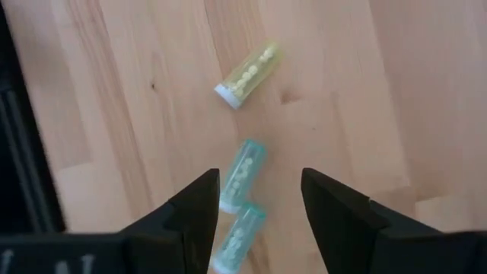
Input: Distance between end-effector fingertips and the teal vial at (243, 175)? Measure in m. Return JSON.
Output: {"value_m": 0.122}
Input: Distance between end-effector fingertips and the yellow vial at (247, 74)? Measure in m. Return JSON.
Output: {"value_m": 0.137}
